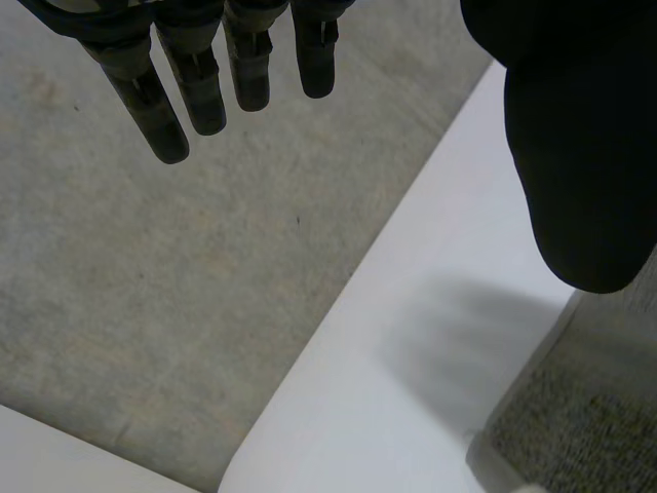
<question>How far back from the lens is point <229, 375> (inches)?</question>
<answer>20.2</answer>
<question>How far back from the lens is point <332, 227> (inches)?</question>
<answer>20.6</answer>
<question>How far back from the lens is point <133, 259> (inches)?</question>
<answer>18.5</answer>
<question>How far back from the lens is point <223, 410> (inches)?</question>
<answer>20.3</answer>
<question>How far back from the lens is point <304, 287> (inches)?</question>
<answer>20.6</answer>
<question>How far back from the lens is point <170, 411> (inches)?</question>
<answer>19.7</answer>
